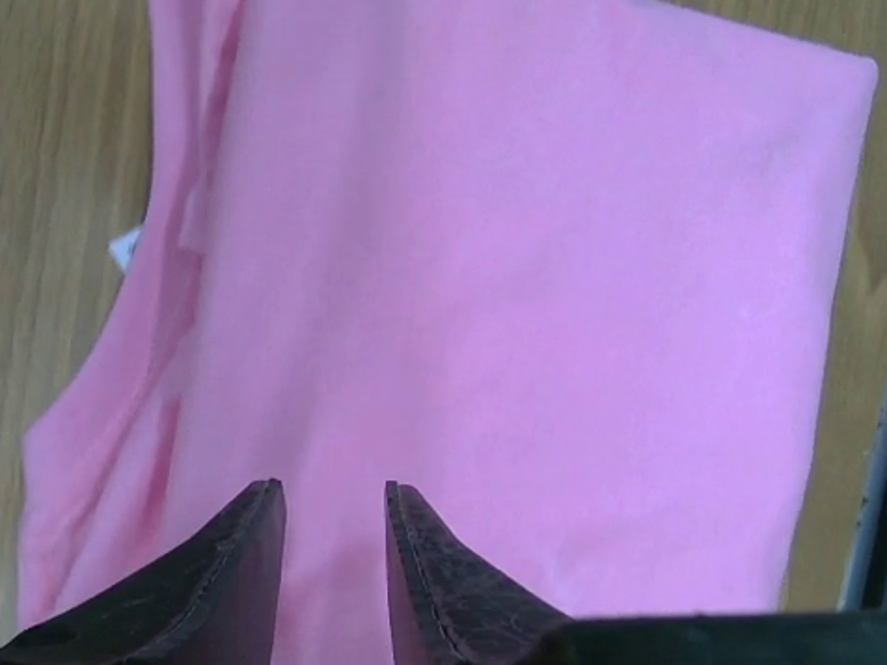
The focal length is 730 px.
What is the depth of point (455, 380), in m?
0.201
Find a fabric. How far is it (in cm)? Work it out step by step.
Pixel: (494, 233)
Opposite edges: (135, 259), (812, 425)
Apparent span = √((812 - 135)² + (425 - 259)²) = 697 px
Real span ≈ 19.9 cm
Depth = focal length · real span / apparent span = 730 · 19.9 / 697 = 20.8 cm
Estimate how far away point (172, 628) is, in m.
0.077
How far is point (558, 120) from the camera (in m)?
0.203
